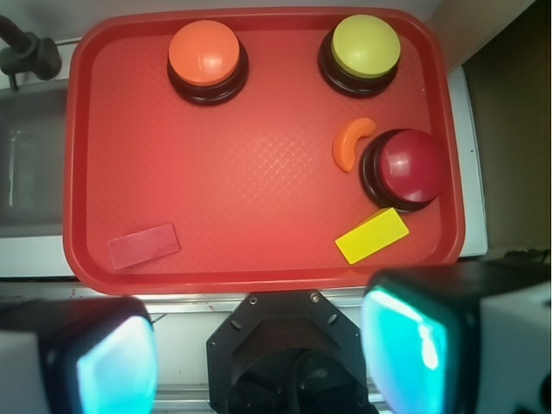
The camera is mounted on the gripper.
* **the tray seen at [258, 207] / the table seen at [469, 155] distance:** 26.0 cm
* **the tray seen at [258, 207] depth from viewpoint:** 30.4 cm
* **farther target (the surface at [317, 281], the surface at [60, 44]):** the surface at [60, 44]
